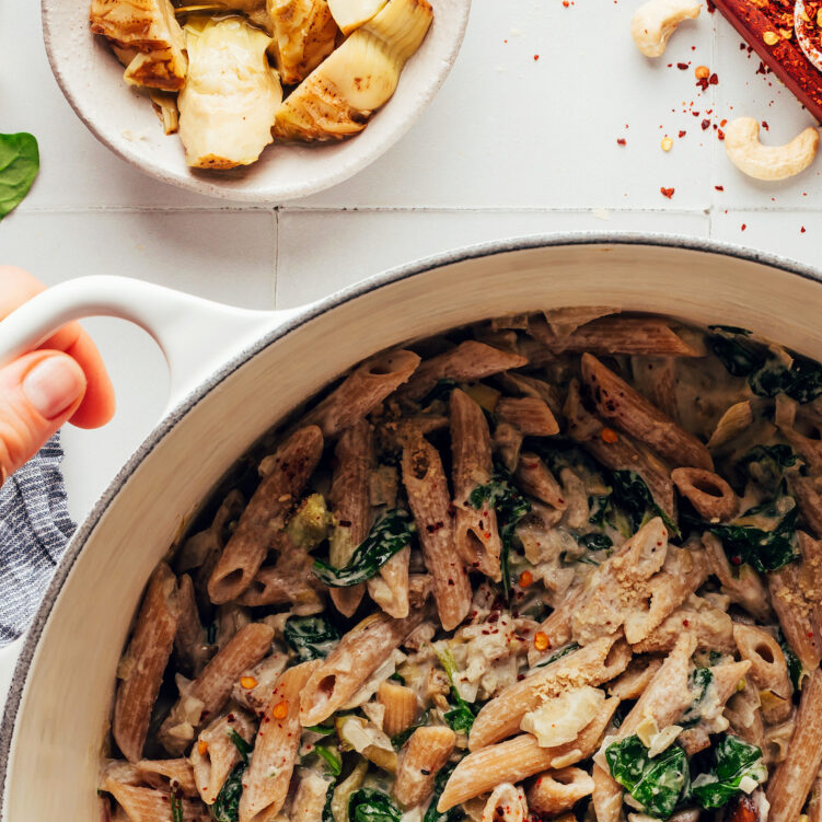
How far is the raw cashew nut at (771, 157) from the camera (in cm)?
88.5
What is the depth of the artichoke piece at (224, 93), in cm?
86.9
